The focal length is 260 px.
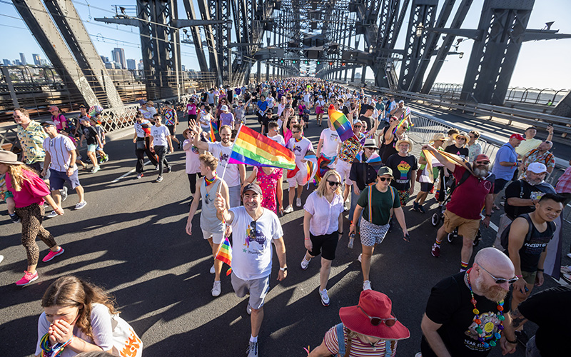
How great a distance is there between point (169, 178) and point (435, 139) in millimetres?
7711

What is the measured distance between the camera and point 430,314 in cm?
209

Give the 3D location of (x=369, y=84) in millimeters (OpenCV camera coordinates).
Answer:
(16628, -18609, 50562)

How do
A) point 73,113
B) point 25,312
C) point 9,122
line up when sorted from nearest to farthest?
point 25,312 < point 9,122 < point 73,113

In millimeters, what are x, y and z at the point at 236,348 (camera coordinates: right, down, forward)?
(-581, 2015, 3031)

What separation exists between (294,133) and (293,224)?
2158 millimetres

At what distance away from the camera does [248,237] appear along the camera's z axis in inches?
109

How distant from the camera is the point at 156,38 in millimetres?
16953

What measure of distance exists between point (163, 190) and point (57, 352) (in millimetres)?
6069

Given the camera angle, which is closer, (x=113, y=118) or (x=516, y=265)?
(x=516, y=265)

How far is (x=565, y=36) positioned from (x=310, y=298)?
19.2 metres

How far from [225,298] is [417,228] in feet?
14.5

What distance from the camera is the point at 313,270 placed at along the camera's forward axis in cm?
440

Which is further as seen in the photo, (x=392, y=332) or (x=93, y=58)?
(x=93, y=58)

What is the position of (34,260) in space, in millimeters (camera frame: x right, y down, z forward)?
(-3874, 1262, 3938)

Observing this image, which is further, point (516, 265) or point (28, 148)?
point (28, 148)

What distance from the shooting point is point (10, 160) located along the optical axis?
359 centimetres

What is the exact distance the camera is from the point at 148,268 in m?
4.34

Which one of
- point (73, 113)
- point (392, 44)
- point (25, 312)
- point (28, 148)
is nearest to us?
point (25, 312)

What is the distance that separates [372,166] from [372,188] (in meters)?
1.29

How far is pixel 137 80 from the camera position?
67.0 ft

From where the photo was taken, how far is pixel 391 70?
31.5 m

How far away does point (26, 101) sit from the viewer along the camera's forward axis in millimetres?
11227
